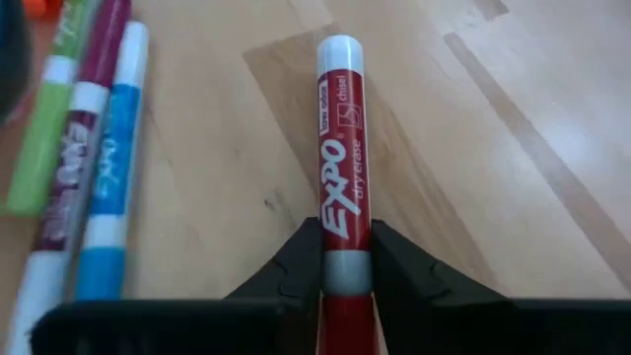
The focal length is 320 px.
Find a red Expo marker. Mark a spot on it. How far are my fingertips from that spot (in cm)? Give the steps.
Where the fingertips would meet: at (347, 236), depth ≈ 11.0 cm
Red Expo marker: at (341, 168), depth ≈ 10.1 cm
Ahead = object depth - fingertip depth = 10.1 - 11.0 = -0.9 cm
Right of the fingertips ≈ -0.3 cm
Down from the fingertips ≈ -2.3 cm
Straight-line distance = √(ahead² + right² + down²) = √((-0.9)² + (-0.3)² + (-2.3)²) = 2.5 cm
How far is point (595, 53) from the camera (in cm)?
16.2
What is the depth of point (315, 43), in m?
0.145
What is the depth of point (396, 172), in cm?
12.9
